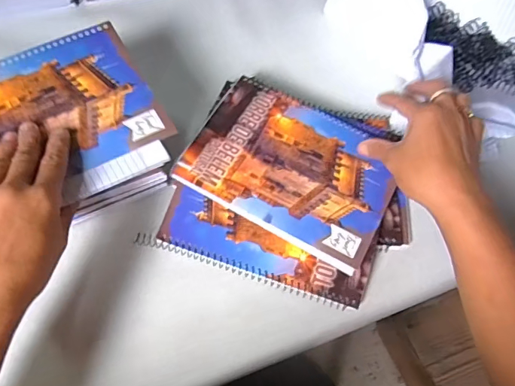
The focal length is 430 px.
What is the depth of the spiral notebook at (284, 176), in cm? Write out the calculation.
Endpoints: (208, 114), (386, 211)
Actual span ≈ 20.2 cm
Apparent span = √((386 − 208)² + (211 − 114)²) = 203 px
Depth = focal length × actual span / apparent span = 430 × 20.2 / 203 = 42.8 cm
